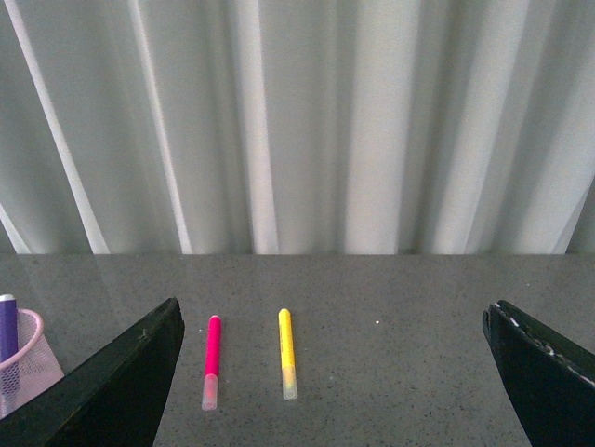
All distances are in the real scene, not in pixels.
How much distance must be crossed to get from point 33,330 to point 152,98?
0.326 meters

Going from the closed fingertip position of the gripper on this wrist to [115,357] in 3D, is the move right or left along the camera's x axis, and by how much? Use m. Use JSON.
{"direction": "left", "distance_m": 0.045}

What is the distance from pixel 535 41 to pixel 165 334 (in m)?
0.601

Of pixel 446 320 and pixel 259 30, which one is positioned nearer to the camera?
pixel 259 30

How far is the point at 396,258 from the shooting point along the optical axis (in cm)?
63.2

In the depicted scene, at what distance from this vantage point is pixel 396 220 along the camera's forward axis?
2.016 ft

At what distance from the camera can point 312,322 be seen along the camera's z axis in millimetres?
498

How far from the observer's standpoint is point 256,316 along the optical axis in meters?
0.513

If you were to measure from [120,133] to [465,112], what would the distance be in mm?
521

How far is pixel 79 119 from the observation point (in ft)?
1.756

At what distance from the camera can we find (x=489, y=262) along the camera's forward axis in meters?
0.618

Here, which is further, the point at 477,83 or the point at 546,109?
the point at 546,109

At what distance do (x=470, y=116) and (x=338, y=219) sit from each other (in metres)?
0.263

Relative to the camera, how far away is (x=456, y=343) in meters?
0.461

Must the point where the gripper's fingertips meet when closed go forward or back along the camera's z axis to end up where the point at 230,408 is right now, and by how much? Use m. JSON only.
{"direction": "forward", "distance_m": 0.291}

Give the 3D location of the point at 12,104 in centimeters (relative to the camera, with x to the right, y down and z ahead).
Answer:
(-43.4, -18.7, 55.7)

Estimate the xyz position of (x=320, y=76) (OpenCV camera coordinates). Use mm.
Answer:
(31, -217, 530)

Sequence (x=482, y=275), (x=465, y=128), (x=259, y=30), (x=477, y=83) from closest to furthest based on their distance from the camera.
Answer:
(x=259, y=30) → (x=477, y=83) → (x=465, y=128) → (x=482, y=275)

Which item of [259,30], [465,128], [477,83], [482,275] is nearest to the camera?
[259,30]

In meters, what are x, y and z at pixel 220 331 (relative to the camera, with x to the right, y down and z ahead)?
(-0.101, 0.135, 0.482)

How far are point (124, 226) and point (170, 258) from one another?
0.101 meters

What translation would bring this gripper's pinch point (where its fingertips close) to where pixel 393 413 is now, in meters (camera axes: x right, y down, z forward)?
(0.091, 0.169, 0.281)

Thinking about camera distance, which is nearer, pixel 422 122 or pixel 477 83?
pixel 477 83

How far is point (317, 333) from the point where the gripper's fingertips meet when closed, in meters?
0.398

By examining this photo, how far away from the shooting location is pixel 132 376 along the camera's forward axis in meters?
0.075

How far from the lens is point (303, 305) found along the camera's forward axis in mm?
529

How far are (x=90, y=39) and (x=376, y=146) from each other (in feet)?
1.402
